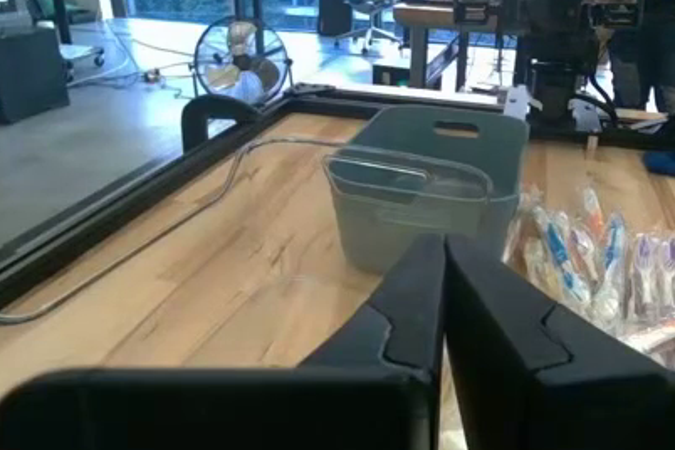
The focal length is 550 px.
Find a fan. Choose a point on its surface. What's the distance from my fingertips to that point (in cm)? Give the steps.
Where the fingertips would meet: at (450, 259), depth ≈ 11.0 cm
Fan: at (240, 56), depth ≈ 355.0 cm
Forward = object depth - fingertip depth = 355.0 - 11.0 = 344.0 cm
Right of the fingertips ≈ -104.8 cm
Down from the fingertips ≈ -72.8 cm
Distance = √(forward² + right² + down²) = √(344.0² + (-104.8)² + (-72.8)²) = 366.9 cm
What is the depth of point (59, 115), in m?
3.370
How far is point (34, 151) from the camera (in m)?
2.835
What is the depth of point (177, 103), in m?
3.654
